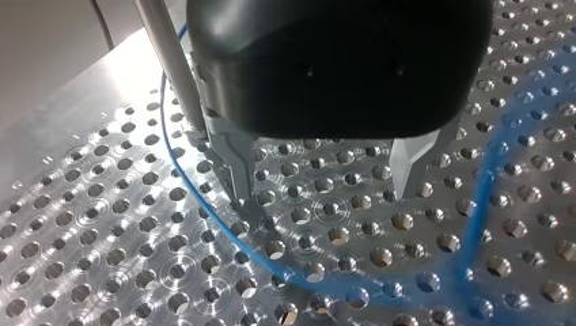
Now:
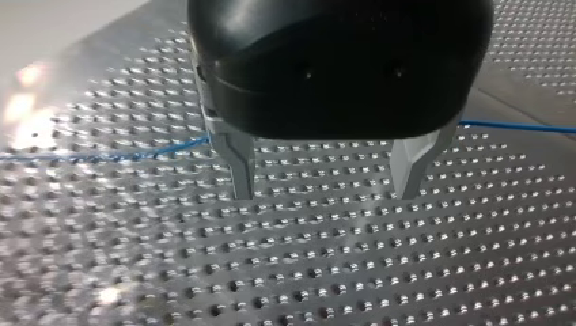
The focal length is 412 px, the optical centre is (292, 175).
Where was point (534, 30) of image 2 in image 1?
out of view
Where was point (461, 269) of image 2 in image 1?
out of view
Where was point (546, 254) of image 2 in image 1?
out of view
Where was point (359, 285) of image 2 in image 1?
out of view
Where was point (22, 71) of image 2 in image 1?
out of view
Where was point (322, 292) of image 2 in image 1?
out of view
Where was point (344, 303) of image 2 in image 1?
out of view
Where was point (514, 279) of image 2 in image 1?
out of view
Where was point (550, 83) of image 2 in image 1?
out of view
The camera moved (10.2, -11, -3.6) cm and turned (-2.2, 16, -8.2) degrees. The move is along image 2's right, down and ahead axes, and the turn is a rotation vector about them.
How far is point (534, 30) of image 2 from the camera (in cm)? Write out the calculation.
Match in image 1: out of view, so can't triangulate
Depth ≈ 55.8 cm
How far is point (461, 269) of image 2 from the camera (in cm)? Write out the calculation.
Match in image 1: out of view, so can't triangulate
Depth ≈ 31.8 cm
